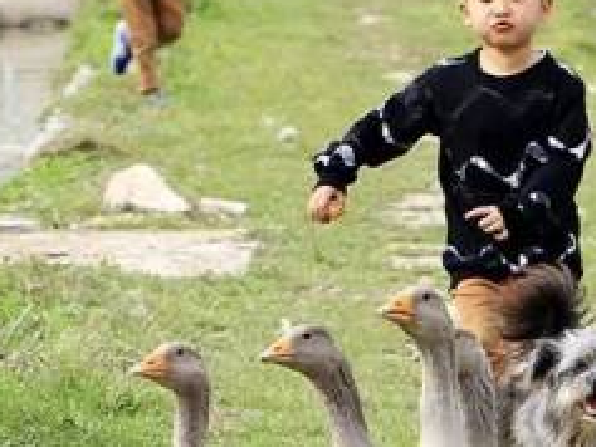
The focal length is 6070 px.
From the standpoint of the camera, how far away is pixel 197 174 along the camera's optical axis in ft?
99.1

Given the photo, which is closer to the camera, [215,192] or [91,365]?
[91,365]

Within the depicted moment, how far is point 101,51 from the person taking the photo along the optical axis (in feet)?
127

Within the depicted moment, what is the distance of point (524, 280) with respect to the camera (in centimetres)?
1630

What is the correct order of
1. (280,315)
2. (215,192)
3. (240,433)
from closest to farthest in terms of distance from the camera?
1. (240,433)
2. (280,315)
3. (215,192)

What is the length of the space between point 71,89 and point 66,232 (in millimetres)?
9060

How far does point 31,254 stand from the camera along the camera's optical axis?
25820 mm

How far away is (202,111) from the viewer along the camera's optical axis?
34.3 metres

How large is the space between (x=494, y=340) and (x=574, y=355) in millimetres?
664

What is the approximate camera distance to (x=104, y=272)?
81.3 ft

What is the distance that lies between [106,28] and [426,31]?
3199mm

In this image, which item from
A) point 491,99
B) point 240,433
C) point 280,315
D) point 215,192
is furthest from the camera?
point 215,192

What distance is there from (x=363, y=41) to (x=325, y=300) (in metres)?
17.2

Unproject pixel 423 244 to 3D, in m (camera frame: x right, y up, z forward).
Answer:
(0.55, -0.09, 26.77)

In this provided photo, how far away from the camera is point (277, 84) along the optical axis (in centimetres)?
3614

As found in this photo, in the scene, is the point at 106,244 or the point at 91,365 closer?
the point at 91,365

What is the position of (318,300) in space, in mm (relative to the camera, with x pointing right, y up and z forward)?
(81, -308, 24355)

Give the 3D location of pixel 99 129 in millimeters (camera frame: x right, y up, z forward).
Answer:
(-1046, 496, 32000)

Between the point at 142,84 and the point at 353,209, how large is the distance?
6.48m

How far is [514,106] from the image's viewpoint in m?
16.2

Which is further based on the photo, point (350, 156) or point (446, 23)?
point (446, 23)

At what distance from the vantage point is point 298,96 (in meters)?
35.4

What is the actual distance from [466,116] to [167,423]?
404 cm
